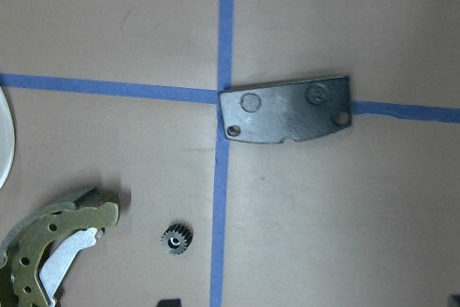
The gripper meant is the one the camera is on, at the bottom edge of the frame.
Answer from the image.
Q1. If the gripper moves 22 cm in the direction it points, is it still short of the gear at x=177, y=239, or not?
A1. nope

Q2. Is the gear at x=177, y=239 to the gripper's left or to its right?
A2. left

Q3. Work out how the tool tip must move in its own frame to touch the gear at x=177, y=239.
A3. left 9.1 cm, down 3.0 cm, forward 16.9 cm

